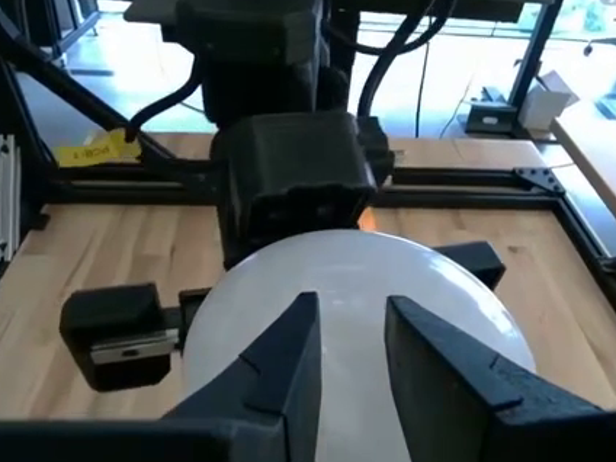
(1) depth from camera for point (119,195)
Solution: 0.619 m
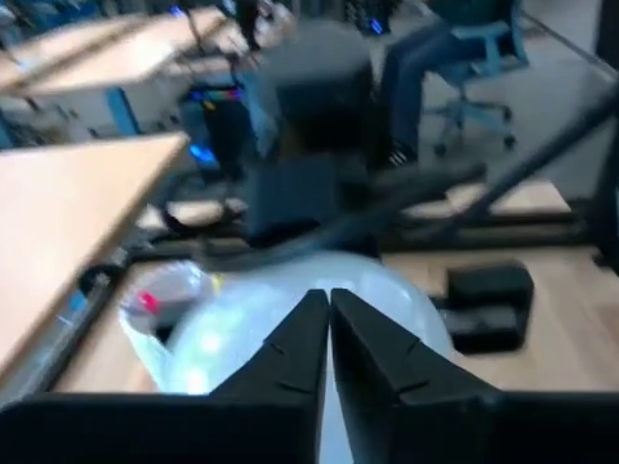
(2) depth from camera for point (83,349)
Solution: 0.563 m
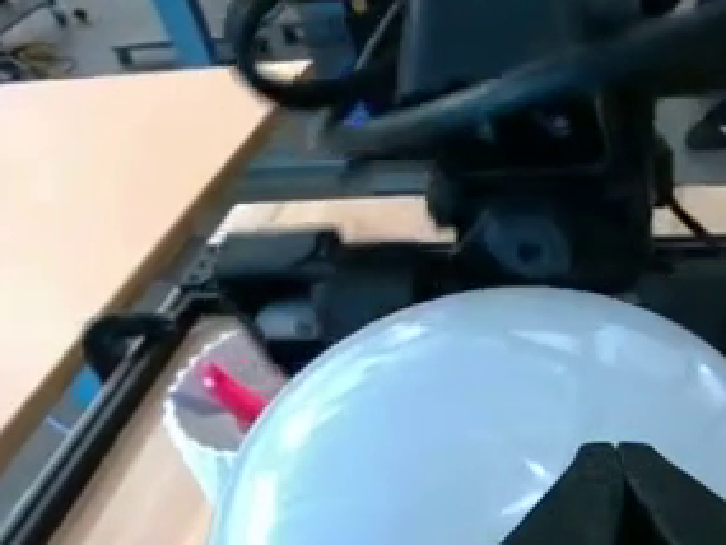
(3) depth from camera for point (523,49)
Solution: 0.174 m
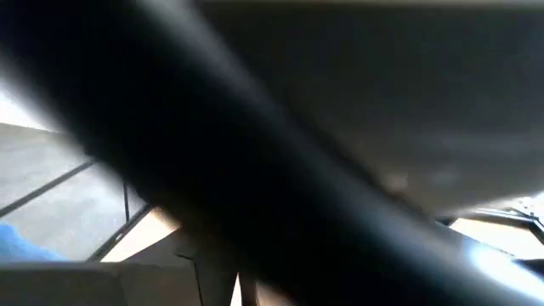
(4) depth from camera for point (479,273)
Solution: 0.052 m
